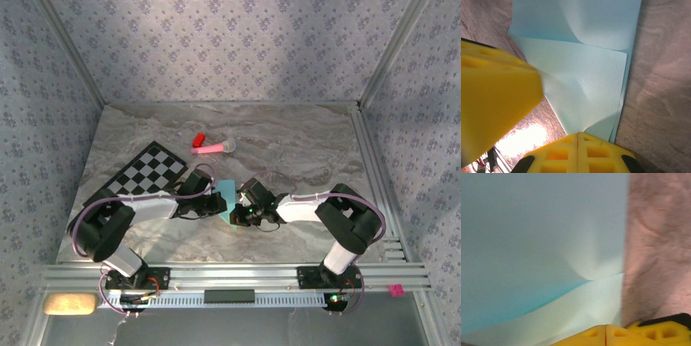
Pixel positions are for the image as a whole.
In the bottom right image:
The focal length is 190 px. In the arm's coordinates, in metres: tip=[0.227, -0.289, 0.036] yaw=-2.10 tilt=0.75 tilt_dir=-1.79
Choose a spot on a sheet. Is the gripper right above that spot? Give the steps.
Sheet: pixel (533, 221)
Spot straight below the gripper: (577, 316)
Error right in the picture ≈ -0.022 m
Error up in the picture ≈ 0.055 m
Picture right, in the arm's axes = (cos(yaw), sin(yaw)) = (cos(-2.10), sin(-2.10)) = (-0.505, -0.863)
Picture up, in the arm's axes = (-sin(yaw), cos(yaw)) = (0.863, -0.505)
Move = error right * picture right + error up * picture up = -0.022 * (-0.505, -0.863) + 0.055 * (0.863, -0.505) = (0.059, -0.009) m
Target = tip + move = (0.227, -0.289) + (0.059, -0.009) = (0.286, -0.298) m
Length of the move = sqrt(0.059^2 + (-0.009)^2) = 0.060 m
Lined up (within 0.02 m)? 0.060 >= 0.02, so no
